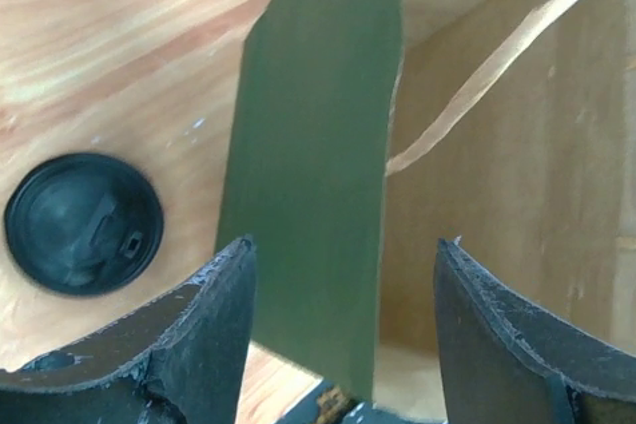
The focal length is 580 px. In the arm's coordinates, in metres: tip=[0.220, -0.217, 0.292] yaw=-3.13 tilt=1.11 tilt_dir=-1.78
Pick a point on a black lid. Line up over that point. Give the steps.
Black lid: pixel (86, 209)
Where the gripper would land: (184, 268)
Offset right in the picture ≈ -0.067 m
Offset up in the picture ≈ 0.036 m
Picture right, in the arm's axes = (cos(yaw), sin(yaw)) = (cos(-3.13), sin(-3.13)) = (-1.000, -0.012)
Picture up, in the arm's axes = (-sin(yaw), cos(yaw)) = (0.012, -1.000)
Move = offset right * picture right + offset up * picture up = -0.067 * (-1.000, -0.012) + 0.036 * (0.012, -1.000) = (0.067, -0.035) m
Goal = tip + move = (0.220, -0.217) + (0.067, -0.035) = (0.287, -0.252) m
Distance to move = sqrt(0.067^2 + (-0.035)^2) = 0.076 m
Lined up before moving (within 0.02 m)? 0.076 >= 0.02, so no
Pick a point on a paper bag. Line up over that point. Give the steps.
Paper bag: pixel (553, 193)
Where the gripper would land: (184, 268)
Offset right in the picture ≈ 0.130 m
Offset up in the picture ≈ 0.032 m
Picture right, in the arm's axes = (cos(yaw), sin(yaw)) = (cos(-3.13), sin(-3.13)) = (-1.000, -0.012)
Picture up, in the arm's axes = (-sin(yaw), cos(yaw)) = (0.012, -1.000)
Move = offset right * picture right + offset up * picture up = 0.130 * (-1.000, -0.012) + 0.032 * (0.012, -1.000) = (-0.130, -0.034) m
Goal = tip + move = (0.220, -0.217) + (-0.130, -0.034) = (0.090, -0.251) m
Distance to move = sqrt((-0.130)^2 + (-0.034)^2) = 0.134 m
Lined up before moving (within 0.02 m)? 0.134 >= 0.02, so no
